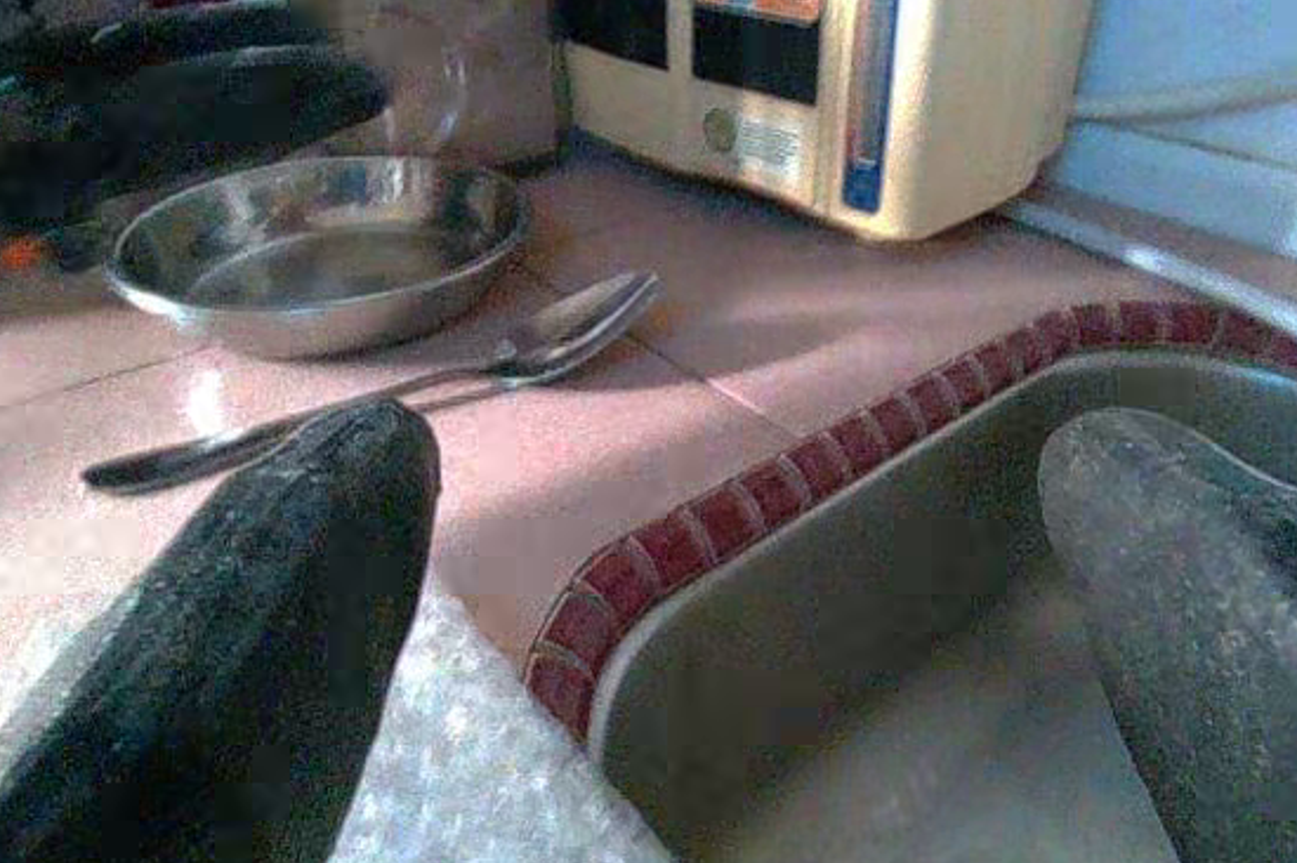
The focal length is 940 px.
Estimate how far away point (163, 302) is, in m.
0.32
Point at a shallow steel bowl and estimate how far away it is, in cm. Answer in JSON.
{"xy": [312, 253], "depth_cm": 41.3}
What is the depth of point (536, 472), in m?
0.28
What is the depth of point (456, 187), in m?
0.41
